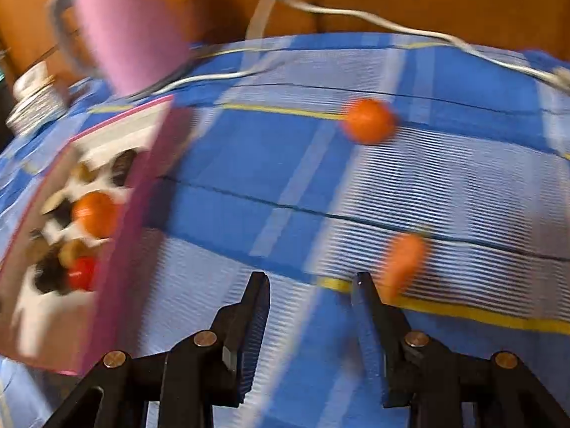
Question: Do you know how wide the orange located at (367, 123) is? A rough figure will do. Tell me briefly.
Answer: The orange located at (367, 123): about 42 mm.

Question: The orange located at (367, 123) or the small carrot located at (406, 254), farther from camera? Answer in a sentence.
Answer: The orange sits farther back.

